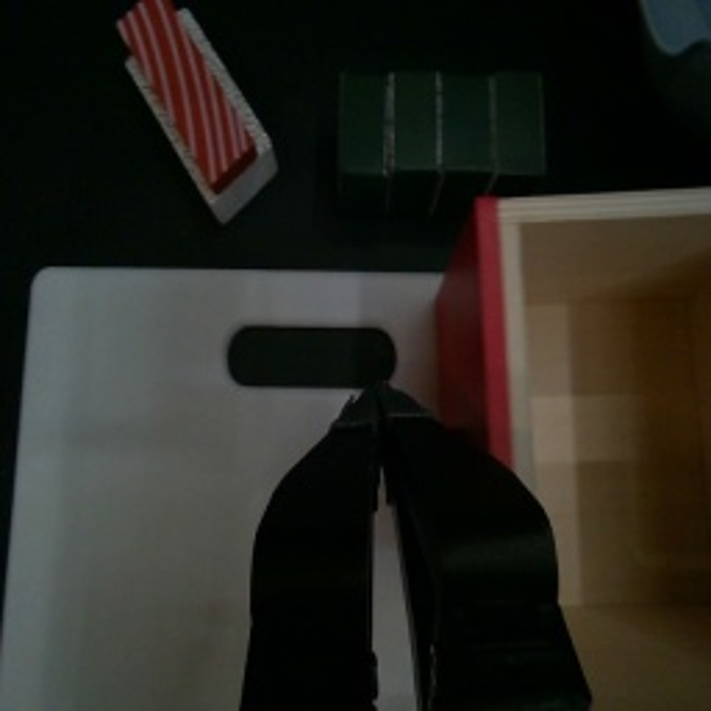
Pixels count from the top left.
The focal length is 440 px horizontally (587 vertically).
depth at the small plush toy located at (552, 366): small plush toy not found
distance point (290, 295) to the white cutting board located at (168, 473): 9.1cm
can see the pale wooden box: YES
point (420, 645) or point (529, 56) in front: point (420, 645)
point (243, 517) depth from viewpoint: 21.3cm
